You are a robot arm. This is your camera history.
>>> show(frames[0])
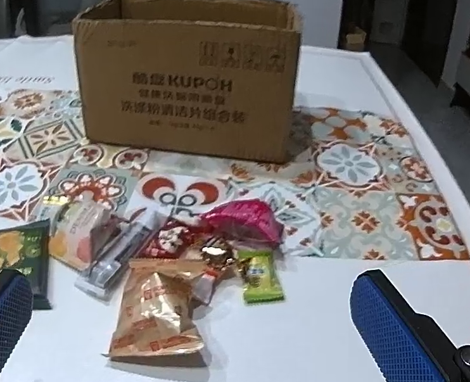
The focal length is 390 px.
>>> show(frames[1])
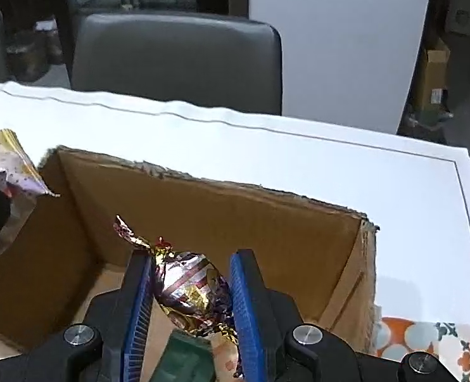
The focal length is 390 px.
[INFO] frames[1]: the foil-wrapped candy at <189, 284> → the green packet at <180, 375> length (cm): 21
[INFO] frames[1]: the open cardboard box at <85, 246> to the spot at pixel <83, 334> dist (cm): 29
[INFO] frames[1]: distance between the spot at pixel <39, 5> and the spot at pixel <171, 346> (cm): 256
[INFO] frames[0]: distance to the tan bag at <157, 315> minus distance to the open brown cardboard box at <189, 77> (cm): -14
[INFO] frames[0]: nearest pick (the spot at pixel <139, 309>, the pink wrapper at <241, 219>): spot at pixel <139, 309>
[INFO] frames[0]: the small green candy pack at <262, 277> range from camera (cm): 29
